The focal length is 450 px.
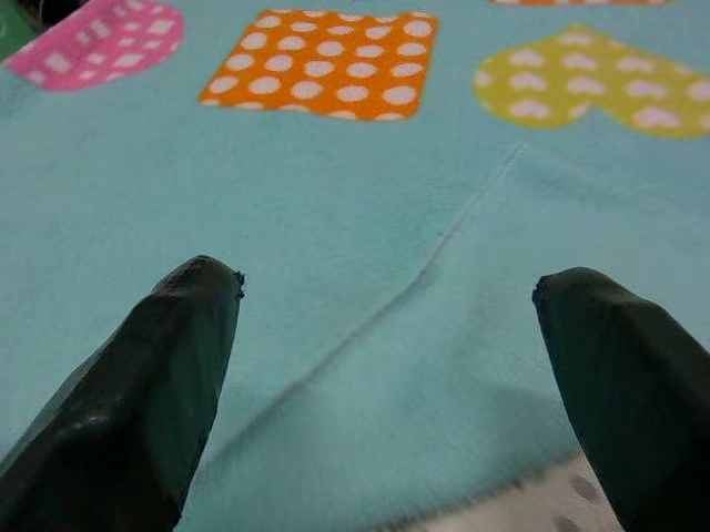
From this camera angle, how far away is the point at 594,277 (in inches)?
3.46

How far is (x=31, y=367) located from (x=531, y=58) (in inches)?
11.54

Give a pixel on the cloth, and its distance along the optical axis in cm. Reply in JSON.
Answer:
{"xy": [466, 233], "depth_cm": 18.0}

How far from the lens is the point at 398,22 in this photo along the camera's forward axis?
0.313 metres

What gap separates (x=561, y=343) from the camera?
91 mm

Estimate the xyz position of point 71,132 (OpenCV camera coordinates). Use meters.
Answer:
(-0.157, -0.072, 0.248)

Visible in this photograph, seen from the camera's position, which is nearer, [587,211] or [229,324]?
[229,324]

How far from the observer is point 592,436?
0.080 m

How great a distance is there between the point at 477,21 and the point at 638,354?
301mm

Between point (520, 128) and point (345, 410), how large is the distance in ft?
0.548

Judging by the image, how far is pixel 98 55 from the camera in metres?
0.311

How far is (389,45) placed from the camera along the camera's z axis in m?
0.291

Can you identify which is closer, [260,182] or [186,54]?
[260,182]

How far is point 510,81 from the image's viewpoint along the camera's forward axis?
255 millimetres

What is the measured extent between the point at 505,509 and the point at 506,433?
0.019 m

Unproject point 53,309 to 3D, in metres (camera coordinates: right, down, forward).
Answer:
(-0.114, 0.018, 0.170)

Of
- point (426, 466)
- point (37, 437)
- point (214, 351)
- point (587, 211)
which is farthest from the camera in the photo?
point (587, 211)

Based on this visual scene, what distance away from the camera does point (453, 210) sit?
18.9 centimetres
